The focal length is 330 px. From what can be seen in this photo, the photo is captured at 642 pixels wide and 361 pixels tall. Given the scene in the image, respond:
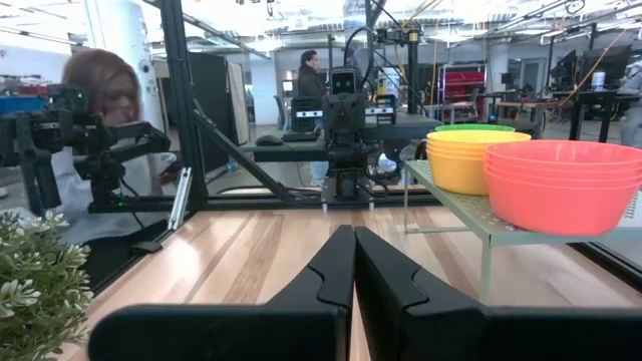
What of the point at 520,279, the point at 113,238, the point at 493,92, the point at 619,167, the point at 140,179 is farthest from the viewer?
the point at 493,92

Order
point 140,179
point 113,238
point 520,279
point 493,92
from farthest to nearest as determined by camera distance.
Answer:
point 493,92 → point 140,179 → point 113,238 → point 520,279

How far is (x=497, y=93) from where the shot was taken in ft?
12.648

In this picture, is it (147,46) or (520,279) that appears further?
(147,46)

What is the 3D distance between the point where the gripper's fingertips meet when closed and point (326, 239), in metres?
0.506

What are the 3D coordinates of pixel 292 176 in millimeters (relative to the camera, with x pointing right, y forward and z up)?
(-124, 1272, 22)

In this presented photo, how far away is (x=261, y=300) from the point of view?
434mm

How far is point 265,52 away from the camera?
396.7 centimetres

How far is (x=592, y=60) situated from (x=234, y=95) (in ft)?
13.094

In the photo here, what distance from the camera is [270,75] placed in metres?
3.993

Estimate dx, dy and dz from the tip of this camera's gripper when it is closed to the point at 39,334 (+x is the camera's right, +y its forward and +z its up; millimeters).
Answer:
(-198, 104, -81)

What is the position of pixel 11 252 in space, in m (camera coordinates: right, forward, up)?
(-0.223, 0.230, -0.050)

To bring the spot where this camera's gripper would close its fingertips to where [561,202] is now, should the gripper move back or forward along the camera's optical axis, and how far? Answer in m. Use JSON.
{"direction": "forward", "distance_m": 0.149}

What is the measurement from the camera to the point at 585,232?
266mm

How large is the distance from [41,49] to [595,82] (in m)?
5.876

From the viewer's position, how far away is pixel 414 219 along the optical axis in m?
0.680

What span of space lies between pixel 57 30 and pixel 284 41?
2.484m

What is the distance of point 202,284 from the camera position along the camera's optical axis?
1.560 ft

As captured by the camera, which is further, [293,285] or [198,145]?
[198,145]

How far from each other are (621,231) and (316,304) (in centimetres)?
34.3

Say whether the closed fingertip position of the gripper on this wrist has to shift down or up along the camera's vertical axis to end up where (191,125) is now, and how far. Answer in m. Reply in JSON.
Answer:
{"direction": "up", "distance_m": 0.149}

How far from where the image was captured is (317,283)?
6.7 cm

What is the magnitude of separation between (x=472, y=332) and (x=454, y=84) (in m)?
4.240

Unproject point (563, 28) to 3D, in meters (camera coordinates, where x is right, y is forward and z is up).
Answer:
(2.838, 3.830, 1.833)

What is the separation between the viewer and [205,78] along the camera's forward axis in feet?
11.980

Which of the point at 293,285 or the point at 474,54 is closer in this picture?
the point at 293,285

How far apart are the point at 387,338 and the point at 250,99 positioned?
4.249 meters
